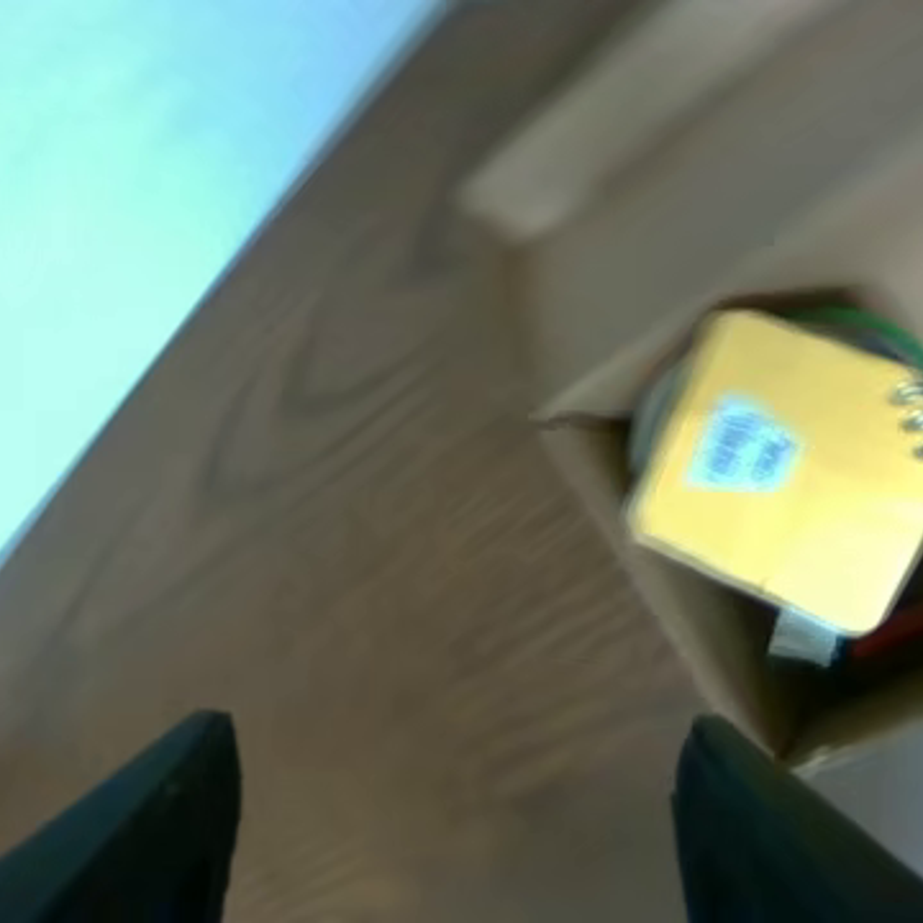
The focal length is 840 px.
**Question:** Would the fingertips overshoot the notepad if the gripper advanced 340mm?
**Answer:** Yes.

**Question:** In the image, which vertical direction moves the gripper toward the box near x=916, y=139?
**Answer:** up

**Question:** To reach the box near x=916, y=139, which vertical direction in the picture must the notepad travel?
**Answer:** up

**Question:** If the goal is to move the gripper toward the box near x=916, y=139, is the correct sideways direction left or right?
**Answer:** right

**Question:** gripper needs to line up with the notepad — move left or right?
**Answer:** right

